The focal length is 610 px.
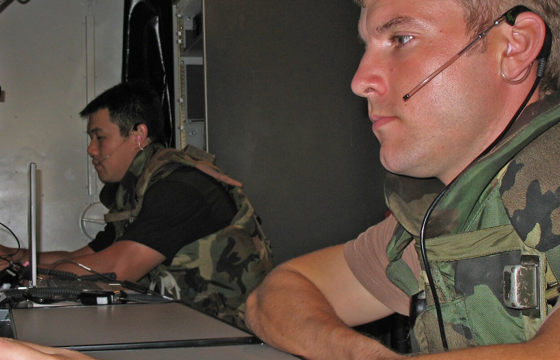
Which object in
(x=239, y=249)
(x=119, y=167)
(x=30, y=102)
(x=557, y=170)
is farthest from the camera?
(x=30, y=102)

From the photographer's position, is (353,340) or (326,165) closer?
(353,340)

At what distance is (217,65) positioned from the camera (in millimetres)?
3216

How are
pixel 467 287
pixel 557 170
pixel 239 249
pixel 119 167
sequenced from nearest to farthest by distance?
pixel 557 170, pixel 467 287, pixel 239 249, pixel 119 167

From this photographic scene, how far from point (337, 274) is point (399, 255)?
7.7 inches

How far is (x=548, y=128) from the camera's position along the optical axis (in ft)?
2.96

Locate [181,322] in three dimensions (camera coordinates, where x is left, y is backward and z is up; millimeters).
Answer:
(245, -1493, -356)

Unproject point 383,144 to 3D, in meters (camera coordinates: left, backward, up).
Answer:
(-0.19, -1.16, 0.07)

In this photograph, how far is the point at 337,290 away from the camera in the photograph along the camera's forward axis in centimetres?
144

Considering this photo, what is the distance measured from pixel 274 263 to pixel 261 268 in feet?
1.29

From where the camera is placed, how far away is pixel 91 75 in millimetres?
4277

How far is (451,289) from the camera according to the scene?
107cm

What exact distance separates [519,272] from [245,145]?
2.43 m

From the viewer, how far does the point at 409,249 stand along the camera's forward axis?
1.30 meters

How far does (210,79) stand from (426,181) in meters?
2.13

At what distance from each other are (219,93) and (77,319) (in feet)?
6.09

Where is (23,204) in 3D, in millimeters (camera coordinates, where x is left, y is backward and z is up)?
(1769, -4089, -167)

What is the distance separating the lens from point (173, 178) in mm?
2565

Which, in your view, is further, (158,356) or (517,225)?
(158,356)

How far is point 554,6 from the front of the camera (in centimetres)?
116

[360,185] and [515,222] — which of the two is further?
[360,185]

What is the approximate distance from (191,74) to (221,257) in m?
1.67

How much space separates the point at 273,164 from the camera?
128 inches
